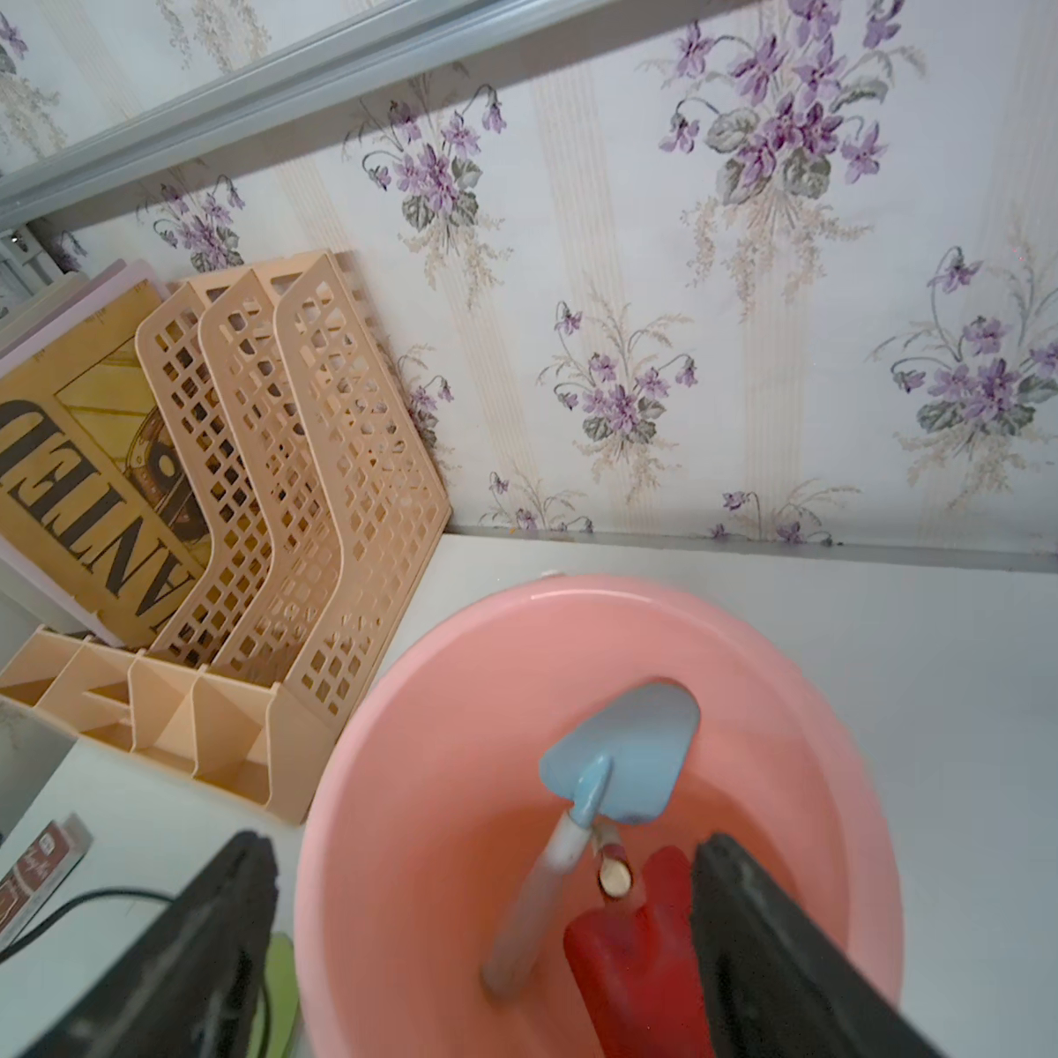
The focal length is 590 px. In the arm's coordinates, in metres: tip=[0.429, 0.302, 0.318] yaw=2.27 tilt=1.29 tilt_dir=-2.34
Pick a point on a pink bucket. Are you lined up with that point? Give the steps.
Pink bucket: pixel (406, 823)
Going straight down, the gripper lands: below the picture
Offset right in the picture ≈ -0.093 m
Offset up in the picture ≈ 0.079 m
Picture right, in the arm's axes = (cos(yaw), sin(yaw)) = (cos(2.27), sin(2.27)) = (-0.644, 0.765)
Picture up, in the arm's axes = (-sin(yaw), cos(yaw)) = (-0.765, -0.644)
Move = offset right · picture right + offset up · picture up = -0.093 · (-0.644, 0.765) + 0.079 · (-0.765, -0.644) = (-0.001, -0.122) m
Target = tip + move = (0.429, 0.302) + (-0.001, -0.122) = (0.428, 0.180) m
Distance to move = √((-0.001)² + (-0.122)²) = 0.122 m
Lined up (within 0.02 m)? 0.122 ≥ 0.02, so no
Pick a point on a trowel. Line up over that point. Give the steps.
Trowel: pixel (625, 760)
Going straight down, the gripper lands: below the picture
Offset right in the picture ≈ 0.012 m
Offset up in the picture ≈ 0.112 m
Picture right, in the arm's axes = (cos(yaw), sin(yaw)) = (cos(2.27), sin(2.27)) = (-0.644, 0.765)
Picture up, in the arm's axes = (-sin(yaw), cos(yaw)) = (-0.765, -0.644)
Move = offset right · picture right + offset up · picture up = 0.012 · (-0.644, 0.765) + 0.112 · (-0.765, -0.644) = (-0.093, -0.063) m
Target = tip + move = (0.429, 0.302) + (-0.093, -0.063) = (0.336, 0.239) m
Distance to move = √((-0.093)² + (-0.063)²) = 0.112 m
Lined up before the move (within 0.02 m)? 0.112 ≥ 0.02, so no
